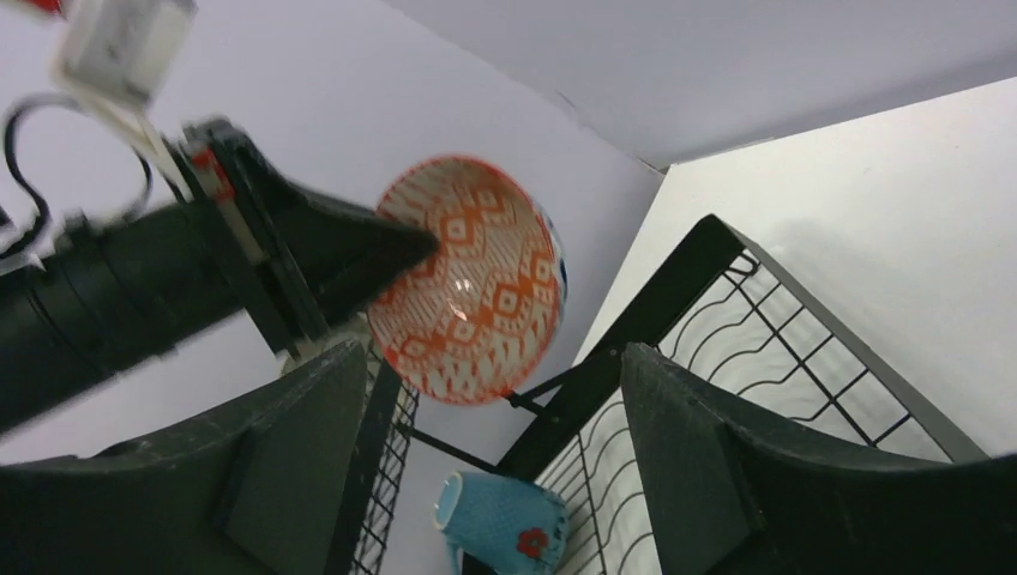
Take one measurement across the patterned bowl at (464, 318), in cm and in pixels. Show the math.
Physical size ≈ 11.7 cm
Edges: (457, 404), (480, 161)
Size in the image = √((480 − 457)² + (404 − 161)²) = 244 px
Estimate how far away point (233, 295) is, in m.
0.217
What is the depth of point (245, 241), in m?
0.208
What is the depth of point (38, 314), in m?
0.184
